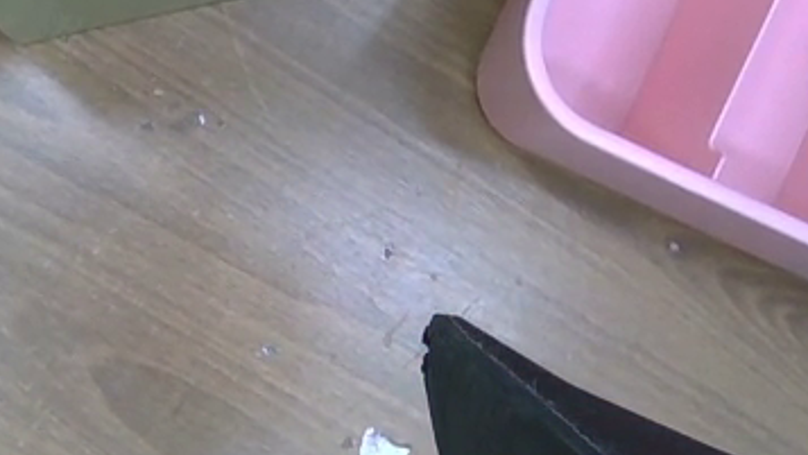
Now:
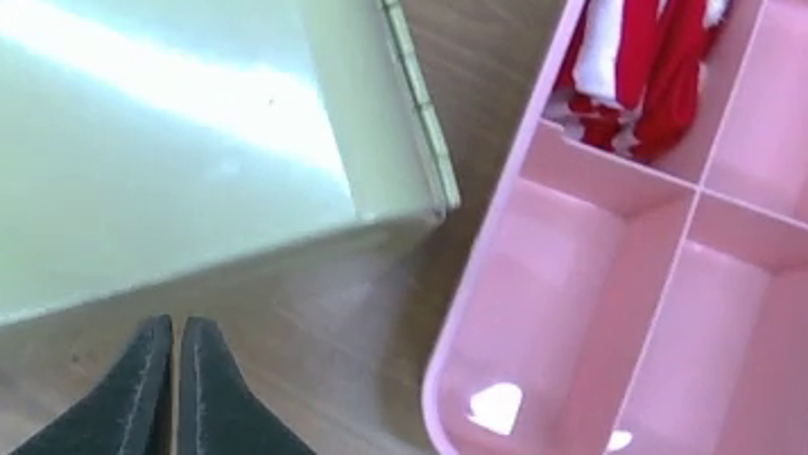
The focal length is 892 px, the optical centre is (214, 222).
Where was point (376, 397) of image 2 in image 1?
[423, 90]
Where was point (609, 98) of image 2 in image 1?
out of view
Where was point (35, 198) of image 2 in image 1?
out of view
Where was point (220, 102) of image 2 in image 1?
out of view
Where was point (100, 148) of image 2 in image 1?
out of view
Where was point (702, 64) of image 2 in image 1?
out of view
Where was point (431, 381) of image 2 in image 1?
[539, 10]
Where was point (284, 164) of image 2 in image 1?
out of view
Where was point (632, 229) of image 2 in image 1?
out of view
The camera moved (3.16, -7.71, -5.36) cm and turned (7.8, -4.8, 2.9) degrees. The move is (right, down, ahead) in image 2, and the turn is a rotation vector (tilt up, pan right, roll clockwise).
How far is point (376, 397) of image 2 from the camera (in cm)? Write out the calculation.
In image 1: (423, 90)
Lens distortion: small
Without the rotation = (423, 90) rotated by (-7.8, 4.8, -2.9) degrees = (497, 198)
Shift in y = 198 - 397 = -199 px
Pixels from centre = 198 - 222 = -24 px
Depth = (focal length * move down - pixels from centre * move ahead) / shift = (892 * (-7.71) - (-24) * (-5.36)) / (-199) = (-6877.32 - 128.64) / (-199) = -7005.96 / (-199) = 35.2 cm
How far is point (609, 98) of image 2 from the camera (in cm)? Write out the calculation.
In image 1: out of view, so can't triangulate
Depth ~ 30.3 cm
